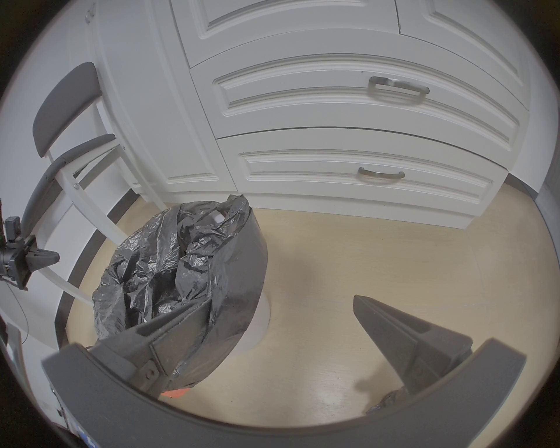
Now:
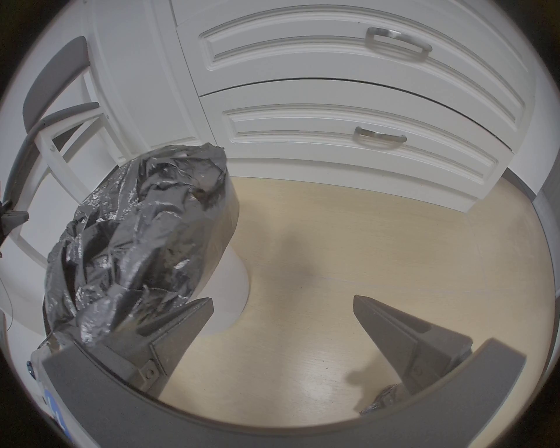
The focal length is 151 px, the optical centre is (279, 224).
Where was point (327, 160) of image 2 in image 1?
[333, 195]
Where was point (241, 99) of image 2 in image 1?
[255, 144]
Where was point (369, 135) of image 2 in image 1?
[371, 174]
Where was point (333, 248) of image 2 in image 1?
[341, 275]
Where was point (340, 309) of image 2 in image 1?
[348, 327]
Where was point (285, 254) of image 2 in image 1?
[299, 282]
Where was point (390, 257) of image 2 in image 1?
[392, 279]
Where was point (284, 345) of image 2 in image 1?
[301, 359]
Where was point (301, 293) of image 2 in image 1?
[314, 315]
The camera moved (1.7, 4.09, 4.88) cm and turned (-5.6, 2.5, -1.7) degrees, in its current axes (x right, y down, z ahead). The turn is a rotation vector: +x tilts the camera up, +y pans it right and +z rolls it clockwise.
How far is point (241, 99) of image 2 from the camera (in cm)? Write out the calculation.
Match in image 1: (255, 144)
Lens distortion: too large to triangulate
Depth: about 25.7 cm
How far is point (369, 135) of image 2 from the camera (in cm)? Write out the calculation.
Match in image 1: (371, 174)
Lens distortion: too large to triangulate
Depth: about 24.7 cm
